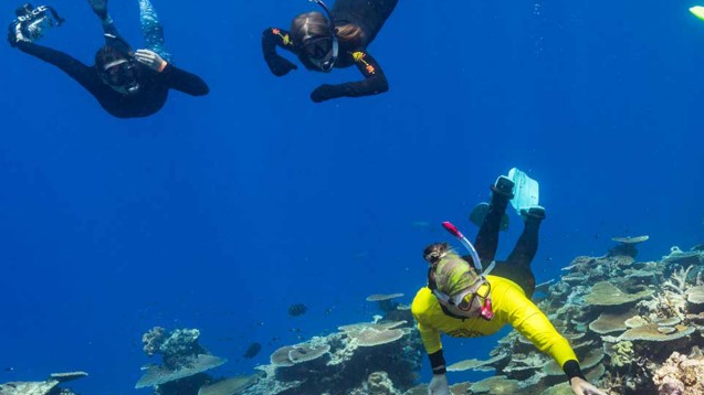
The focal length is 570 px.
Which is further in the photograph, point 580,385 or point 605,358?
point 605,358

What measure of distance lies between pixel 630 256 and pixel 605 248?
5816 centimetres

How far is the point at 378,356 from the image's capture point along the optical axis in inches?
533

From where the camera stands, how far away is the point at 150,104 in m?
10.3

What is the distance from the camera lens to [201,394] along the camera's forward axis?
14290mm

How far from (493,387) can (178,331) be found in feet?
35.9

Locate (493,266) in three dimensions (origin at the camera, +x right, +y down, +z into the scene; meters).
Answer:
(2.25, 1.09, 8.57)

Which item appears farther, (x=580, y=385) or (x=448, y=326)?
(x=448, y=326)

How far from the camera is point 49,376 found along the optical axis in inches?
539

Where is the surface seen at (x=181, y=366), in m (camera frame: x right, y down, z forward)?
(-4.62, 4.84, 16.41)

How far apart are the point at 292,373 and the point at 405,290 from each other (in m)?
50.6

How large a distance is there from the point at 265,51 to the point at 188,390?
10513 millimetres

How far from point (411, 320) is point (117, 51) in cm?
886

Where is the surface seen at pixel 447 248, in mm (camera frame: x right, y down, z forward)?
(889, 479, 5070)

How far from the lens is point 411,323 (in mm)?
14601

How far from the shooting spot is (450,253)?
4956 millimetres

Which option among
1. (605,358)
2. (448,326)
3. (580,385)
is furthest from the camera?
(605,358)

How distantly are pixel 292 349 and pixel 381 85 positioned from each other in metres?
8.55

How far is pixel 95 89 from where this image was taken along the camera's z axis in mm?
10210

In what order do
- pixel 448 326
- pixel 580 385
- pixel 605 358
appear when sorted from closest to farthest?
pixel 580 385
pixel 448 326
pixel 605 358

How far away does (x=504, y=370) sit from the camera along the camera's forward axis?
31.9 feet

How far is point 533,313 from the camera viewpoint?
4.91m
